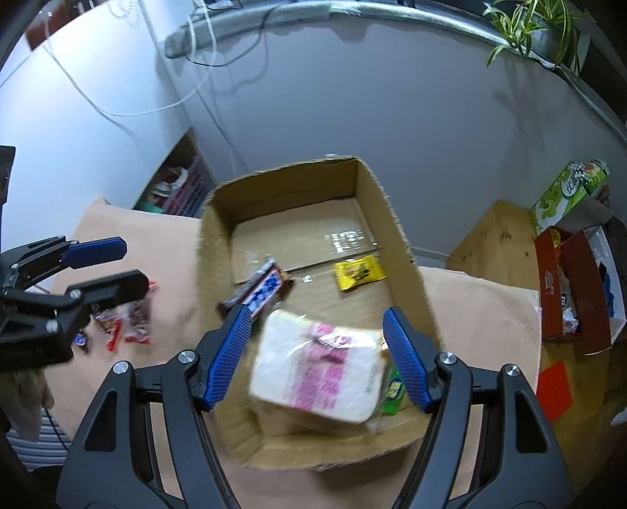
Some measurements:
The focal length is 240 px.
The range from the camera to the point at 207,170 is 80.1 cm.
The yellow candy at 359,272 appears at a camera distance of 22.6 cm.
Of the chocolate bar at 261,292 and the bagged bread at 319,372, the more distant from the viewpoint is the chocolate bar.
